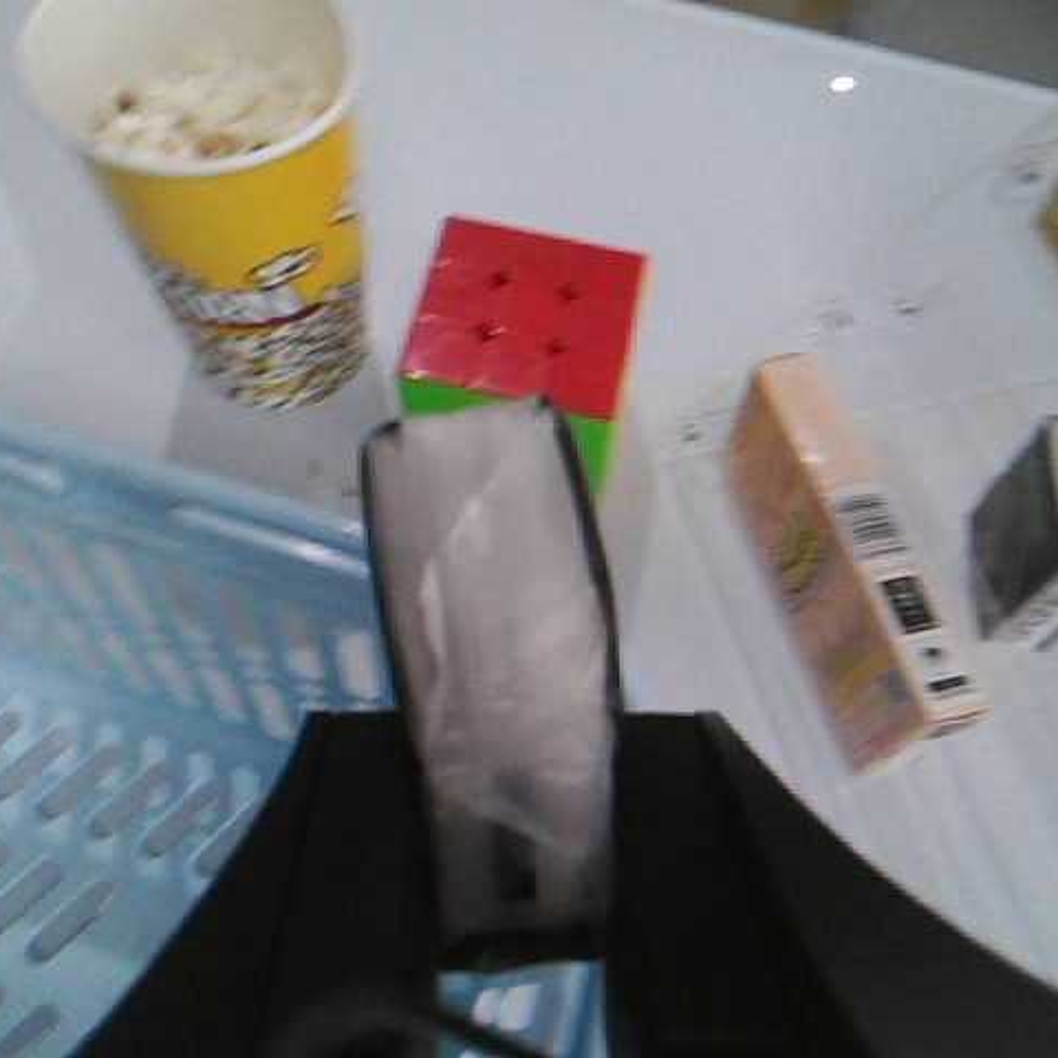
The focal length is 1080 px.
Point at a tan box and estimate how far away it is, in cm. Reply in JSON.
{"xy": [884, 660], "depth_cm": 39.1}
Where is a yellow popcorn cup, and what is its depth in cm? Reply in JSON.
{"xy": [247, 241], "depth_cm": 39.3}
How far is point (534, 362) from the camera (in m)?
0.42
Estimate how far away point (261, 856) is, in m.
0.09
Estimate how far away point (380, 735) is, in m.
0.11
